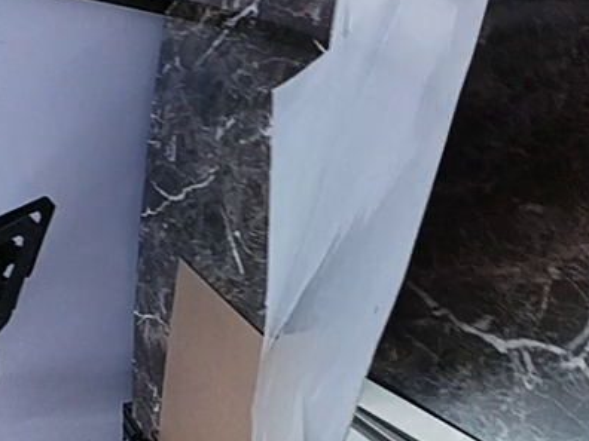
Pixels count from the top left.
| pixel [525, 175]/pixel [39, 216] farther from lens | Pixel [39, 216] |
| pixel [525, 175] to pixel [39, 216] dist | 39cm |
| pixel [397, 382] depth from viewpoint | 31cm |
| pixel [487, 115] distance from viewpoint | 27cm |
| Euclidean pixel [397, 382]–pixel [79, 123] | 68cm |
| distance from camera to pixel [79, 123] | 78cm |
